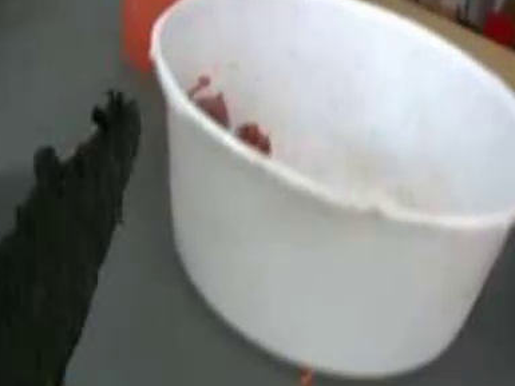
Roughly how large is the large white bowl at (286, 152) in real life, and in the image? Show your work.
Physical span: about 18.6 cm
Opposite edges: (157, 72), (487, 276)
Span in the image = sqrt((487 - 157)^2 + (276 - 72)^2) = 388 px
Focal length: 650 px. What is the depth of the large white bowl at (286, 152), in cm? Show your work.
Depth = focal length * physical span / span in the image = 650 * 18.6 / 388 = 31.2 cm
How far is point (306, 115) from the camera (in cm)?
47.6
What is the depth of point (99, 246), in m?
0.104
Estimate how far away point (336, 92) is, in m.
0.483
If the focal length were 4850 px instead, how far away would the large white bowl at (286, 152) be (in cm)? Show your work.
Depth = focal length * physical span / span in the image = 4850 * 18.6 / 388 = 232.5 cm
